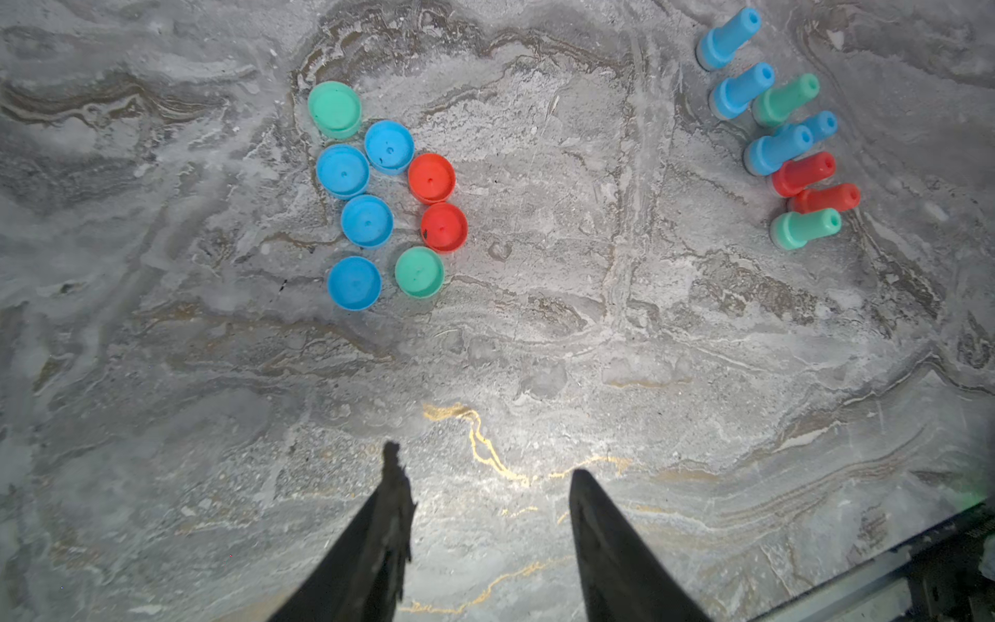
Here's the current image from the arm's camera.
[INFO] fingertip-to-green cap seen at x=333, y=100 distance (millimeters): 193
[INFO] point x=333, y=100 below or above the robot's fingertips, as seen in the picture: above
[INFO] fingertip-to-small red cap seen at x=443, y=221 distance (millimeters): 136
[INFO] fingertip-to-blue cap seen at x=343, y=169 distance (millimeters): 164
